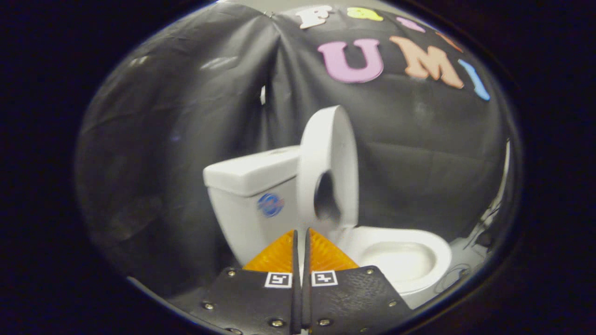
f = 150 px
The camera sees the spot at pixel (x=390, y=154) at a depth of 573 millimeters.
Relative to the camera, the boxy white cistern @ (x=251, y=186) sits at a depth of 173 millimeters.
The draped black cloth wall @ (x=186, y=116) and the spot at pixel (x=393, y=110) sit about 855 millimeters from each other.
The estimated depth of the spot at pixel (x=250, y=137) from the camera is 613 millimeters.
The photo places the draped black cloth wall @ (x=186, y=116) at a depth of 428 millimeters.
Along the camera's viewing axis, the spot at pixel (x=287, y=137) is 686 millimeters out.
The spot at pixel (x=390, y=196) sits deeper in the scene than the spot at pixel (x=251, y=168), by 442 millimeters.
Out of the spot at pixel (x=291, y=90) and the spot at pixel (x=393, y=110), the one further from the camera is the spot at pixel (x=291, y=90).
